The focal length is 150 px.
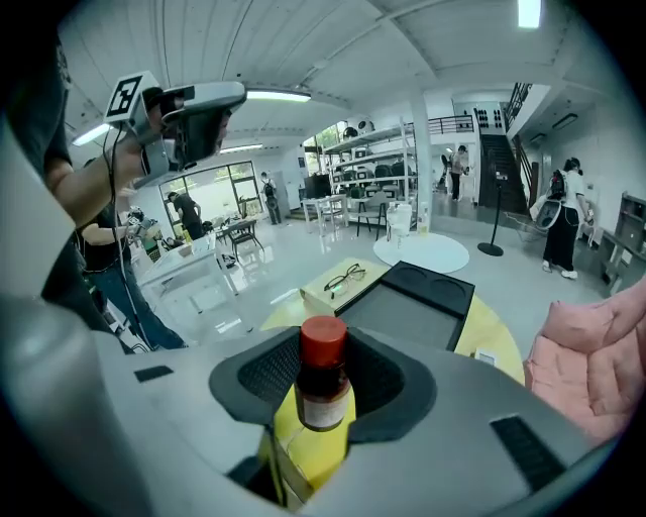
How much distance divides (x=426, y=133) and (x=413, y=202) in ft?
4.26

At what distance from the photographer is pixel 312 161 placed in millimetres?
6025

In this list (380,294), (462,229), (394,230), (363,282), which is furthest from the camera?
(462,229)

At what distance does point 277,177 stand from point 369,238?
4875 mm

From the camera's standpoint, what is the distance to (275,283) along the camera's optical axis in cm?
212.3

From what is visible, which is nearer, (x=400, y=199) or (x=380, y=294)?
(x=380, y=294)

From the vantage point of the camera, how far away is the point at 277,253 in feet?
9.93

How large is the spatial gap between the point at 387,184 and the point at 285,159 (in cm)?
484.6

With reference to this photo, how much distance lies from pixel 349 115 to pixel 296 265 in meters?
3.85

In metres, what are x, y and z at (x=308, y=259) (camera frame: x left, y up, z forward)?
(0.260, -0.060, 2.585)

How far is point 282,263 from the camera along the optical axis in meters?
2.63

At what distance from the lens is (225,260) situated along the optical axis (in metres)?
2.82

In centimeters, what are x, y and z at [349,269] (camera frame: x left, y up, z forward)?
(-8.5, -4.4, 49.4)

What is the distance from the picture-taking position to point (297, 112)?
2.99 metres

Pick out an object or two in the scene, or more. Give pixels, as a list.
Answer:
- small dark bottle [323, 389]

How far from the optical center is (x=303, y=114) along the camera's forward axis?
10.301ft

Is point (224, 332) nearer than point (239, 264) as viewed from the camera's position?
Yes

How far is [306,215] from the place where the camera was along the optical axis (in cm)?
369.3
